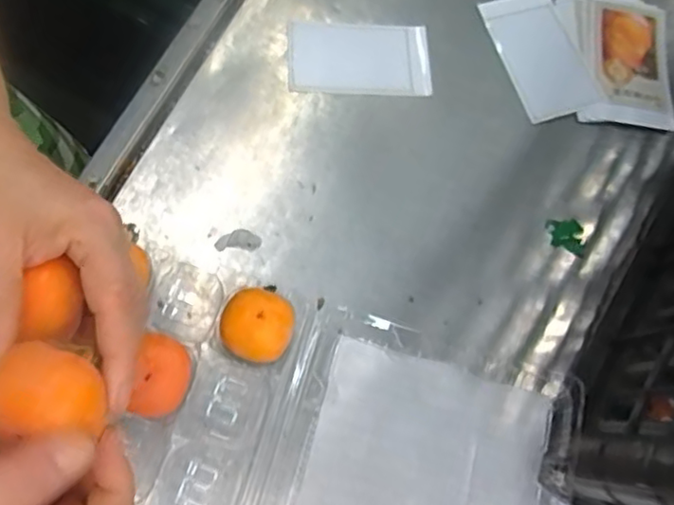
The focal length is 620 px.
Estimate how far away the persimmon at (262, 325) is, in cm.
43.8
